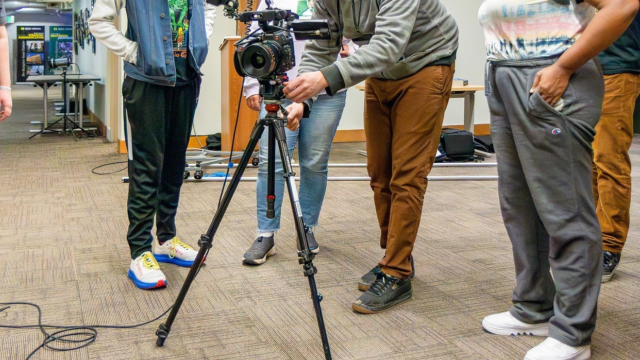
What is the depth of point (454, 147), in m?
5.121
